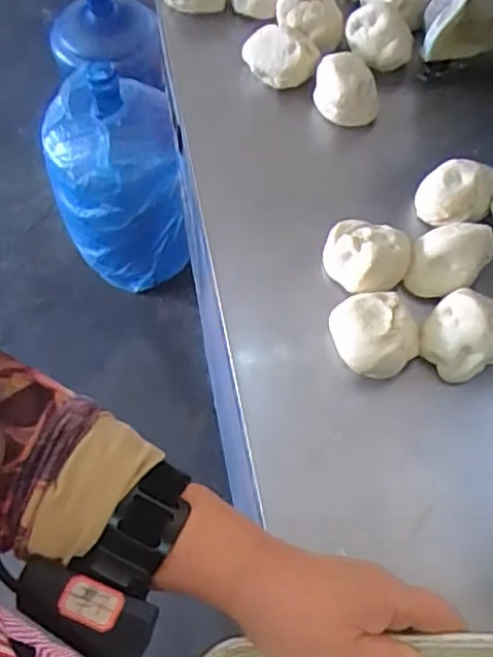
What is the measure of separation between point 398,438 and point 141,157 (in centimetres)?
84.2

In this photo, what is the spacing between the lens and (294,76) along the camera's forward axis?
2.470ft

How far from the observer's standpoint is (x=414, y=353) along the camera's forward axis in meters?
0.58

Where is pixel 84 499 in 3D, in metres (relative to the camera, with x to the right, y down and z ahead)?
(-0.080, 0.085, 0.322)

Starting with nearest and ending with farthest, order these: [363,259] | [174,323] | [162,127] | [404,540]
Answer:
1. [404,540]
2. [363,259]
3. [162,127]
4. [174,323]

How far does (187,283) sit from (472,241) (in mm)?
1115

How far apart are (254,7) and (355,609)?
70.9cm

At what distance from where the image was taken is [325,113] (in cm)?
73.3

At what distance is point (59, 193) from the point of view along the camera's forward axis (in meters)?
1.37

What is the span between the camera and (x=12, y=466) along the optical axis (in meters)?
0.32

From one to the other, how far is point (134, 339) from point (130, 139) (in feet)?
1.76

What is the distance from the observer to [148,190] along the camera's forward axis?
1.33 metres

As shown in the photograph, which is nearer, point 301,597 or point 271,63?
point 301,597

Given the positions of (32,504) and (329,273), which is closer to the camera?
(32,504)

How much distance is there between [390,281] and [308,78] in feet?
0.94

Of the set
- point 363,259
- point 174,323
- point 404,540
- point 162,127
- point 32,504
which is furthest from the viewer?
point 174,323

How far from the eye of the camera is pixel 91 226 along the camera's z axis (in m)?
1.39

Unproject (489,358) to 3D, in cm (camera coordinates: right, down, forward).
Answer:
(21.4, 2.7, 56.9)

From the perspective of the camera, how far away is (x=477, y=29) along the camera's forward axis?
2.407ft

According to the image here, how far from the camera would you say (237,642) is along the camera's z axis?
338mm

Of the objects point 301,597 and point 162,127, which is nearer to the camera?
point 301,597

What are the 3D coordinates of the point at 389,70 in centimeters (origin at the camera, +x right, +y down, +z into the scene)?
(16.7, -29.9, 78.1)

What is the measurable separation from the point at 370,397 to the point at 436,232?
173 mm
